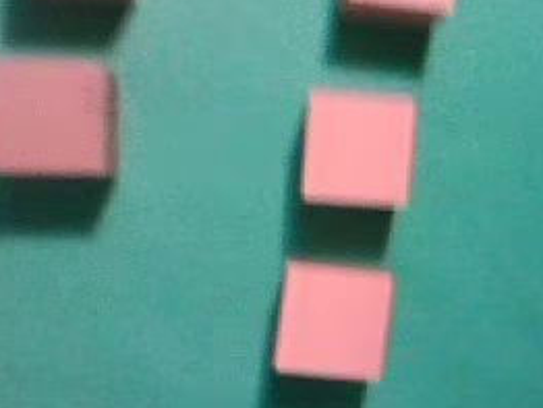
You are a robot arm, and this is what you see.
1. Set the gripper width for the cube located at (336, 311): how wide is it? Reply in plain English.
A grasp on the cube located at (336, 311) requires a jaw opening of about 3.0 centimeters.
2. Please report the distance between the lens and the cube located at (336, 311). Reply in plain English.
The image puts the cube located at (336, 311) at a depth of 28.4 centimeters.
